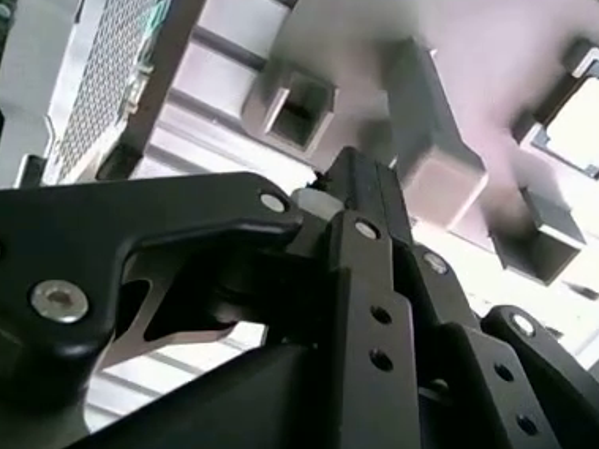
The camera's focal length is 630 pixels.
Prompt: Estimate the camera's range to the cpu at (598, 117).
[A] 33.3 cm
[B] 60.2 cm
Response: [A]

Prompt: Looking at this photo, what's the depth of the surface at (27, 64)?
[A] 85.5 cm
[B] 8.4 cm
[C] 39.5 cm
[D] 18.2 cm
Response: [D]

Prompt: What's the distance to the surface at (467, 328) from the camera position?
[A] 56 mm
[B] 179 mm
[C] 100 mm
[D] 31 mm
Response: [C]

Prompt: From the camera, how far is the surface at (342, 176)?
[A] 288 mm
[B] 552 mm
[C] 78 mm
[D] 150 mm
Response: [D]

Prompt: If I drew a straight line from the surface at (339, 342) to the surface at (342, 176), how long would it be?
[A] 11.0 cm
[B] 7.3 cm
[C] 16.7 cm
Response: [B]

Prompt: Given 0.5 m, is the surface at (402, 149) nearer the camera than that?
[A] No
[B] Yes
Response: [B]

